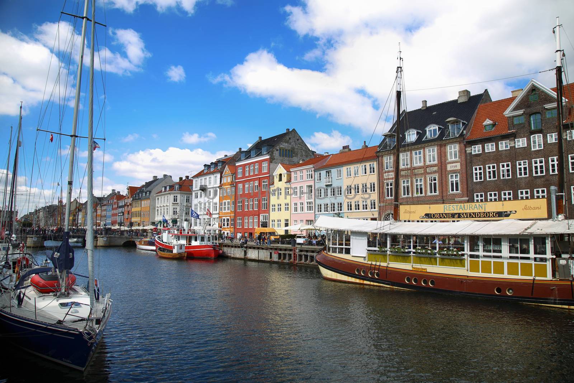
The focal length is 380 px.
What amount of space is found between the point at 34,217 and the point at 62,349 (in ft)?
193

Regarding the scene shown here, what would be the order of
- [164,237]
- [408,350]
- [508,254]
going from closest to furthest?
1. [408,350]
2. [508,254]
3. [164,237]

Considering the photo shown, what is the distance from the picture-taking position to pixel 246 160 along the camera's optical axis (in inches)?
2886

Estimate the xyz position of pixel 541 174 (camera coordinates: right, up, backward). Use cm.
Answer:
(2402, 159, -3603)

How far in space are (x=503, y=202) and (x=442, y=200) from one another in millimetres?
15204

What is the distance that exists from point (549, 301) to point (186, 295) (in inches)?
891

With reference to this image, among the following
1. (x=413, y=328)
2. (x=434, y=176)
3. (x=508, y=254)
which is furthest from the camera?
(x=434, y=176)

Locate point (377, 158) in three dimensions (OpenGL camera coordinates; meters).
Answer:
(11.67, 4.31, -49.31)

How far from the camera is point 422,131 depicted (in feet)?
152

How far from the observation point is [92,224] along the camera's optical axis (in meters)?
13.3

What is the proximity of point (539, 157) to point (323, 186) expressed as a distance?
27.6 m

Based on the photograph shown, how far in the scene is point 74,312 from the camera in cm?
1391

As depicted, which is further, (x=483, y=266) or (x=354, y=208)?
(x=354, y=208)

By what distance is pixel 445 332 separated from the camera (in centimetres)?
1766

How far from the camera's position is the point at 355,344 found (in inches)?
635

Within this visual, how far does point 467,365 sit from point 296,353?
6302mm

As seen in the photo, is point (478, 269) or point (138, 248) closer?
point (478, 269)

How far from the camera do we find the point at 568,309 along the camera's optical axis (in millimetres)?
21500

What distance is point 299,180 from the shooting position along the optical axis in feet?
199

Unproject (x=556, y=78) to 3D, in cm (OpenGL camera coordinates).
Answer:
(1878, 784, -2653)

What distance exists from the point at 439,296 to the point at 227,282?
55.4ft

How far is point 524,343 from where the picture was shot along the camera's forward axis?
1608 cm

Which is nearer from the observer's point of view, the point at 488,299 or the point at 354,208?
the point at 488,299
